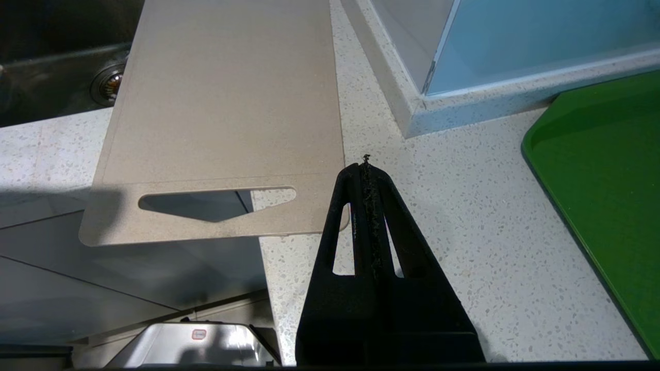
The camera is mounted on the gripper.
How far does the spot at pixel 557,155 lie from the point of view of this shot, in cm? 35.9cm
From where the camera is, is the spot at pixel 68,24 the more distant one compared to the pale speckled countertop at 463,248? yes
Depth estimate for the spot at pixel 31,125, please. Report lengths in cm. 37.3cm
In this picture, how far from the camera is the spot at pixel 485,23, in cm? 27.2cm
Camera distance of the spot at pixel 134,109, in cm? 37.9cm
